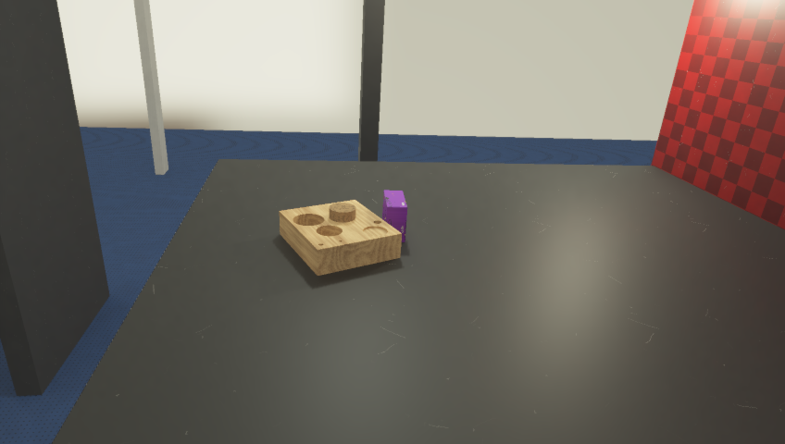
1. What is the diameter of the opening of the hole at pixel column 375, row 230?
Approximately 40 mm
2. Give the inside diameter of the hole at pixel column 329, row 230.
Approximately 42 mm
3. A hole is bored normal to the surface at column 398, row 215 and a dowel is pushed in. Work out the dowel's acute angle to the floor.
Approximately 0°
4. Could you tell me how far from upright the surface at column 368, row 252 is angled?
Approximately 0°
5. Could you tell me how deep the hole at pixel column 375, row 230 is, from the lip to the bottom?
Approximately 4 mm
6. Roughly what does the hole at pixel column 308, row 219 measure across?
Approximately 52 mm
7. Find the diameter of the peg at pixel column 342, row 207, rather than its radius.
Approximately 45 mm
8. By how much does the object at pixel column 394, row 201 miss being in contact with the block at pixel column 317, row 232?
Approximately 6 mm
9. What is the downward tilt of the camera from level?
Approximately 23°
